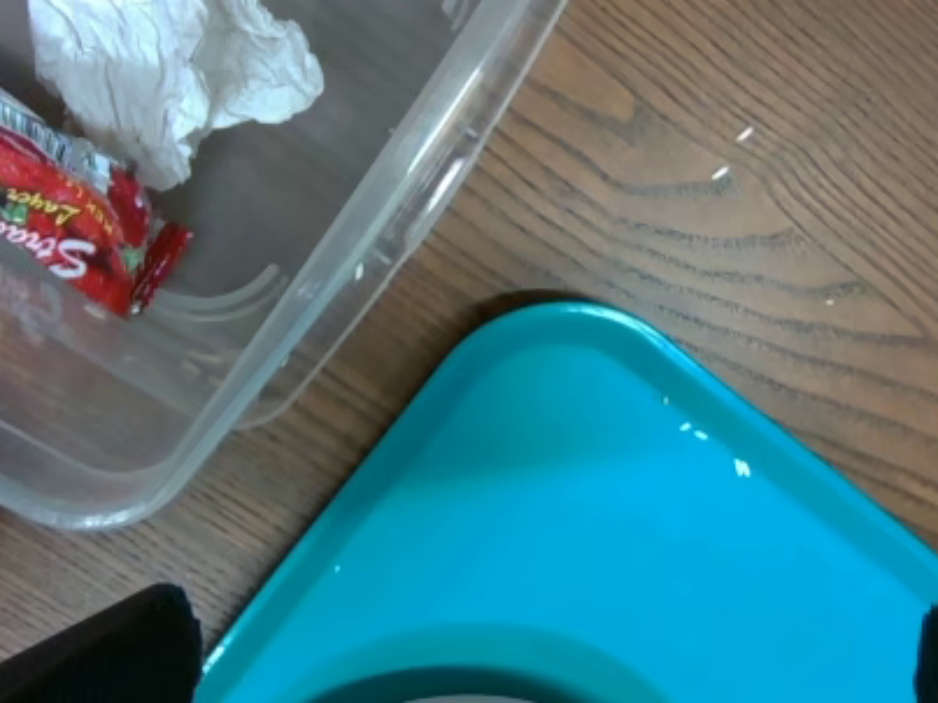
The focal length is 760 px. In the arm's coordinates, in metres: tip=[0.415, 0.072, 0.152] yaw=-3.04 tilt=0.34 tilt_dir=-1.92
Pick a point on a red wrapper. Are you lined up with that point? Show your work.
Red wrapper: pixel (3, 161)
Where the gripper would land: (485, 395)
Offset right in the image ≈ -0.123 m
Offset up in the image ≈ 0.068 m
Image right, in the arm's axes = (cos(yaw), sin(yaw)) = (cos(-3.04), sin(-3.04)) = (-0.995, -0.101)
Image up, in the arm's axes = (-sin(yaw), cos(yaw)) = (0.101, -0.995)
Move = offset right × image right + offset up × image up = -0.123 × (-0.995, -0.101) + 0.068 × (0.101, -0.995) = (0.129, -0.055) m
Target = tip + move = (0.415, 0.072) + (0.129, -0.055) = (0.544, 0.017) m
Length of the move = √(0.129² + (-0.055)²) = 0.140 m
Lined up (within 0.02 m)? 0.140 ≥ 0.02, so no
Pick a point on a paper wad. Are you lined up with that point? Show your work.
Paper wad: pixel (166, 45)
Where the gripper would land: (485, 395)
Offset right in the image ≈ -0.078 m
Offset up in the image ≈ 0.093 m
Image right, in the arm's axes = (cos(yaw), sin(yaw)) = (cos(-3.04), sin(-3.04)) = (-0.995, -0.101)
Image up, in the arm's axes = (-sin(yaw), cos(yaw)) = (0.101, -0.995)
Move = offset right × image right + offset up × image up = -0.078 × (-0.995, -0.101) + 0.093 × (0.101, -0.995) = (0.087, -0.085) m
Target = tip + move = (0.415, 0.072) + (0.087, -0.085) = (0.502, -0.013) m
Length of the move = √(0.087² + (-0.085)²) = 0.122 m
Lined up (within 0.02 m)? 0.122 ≥ 0.02, so no
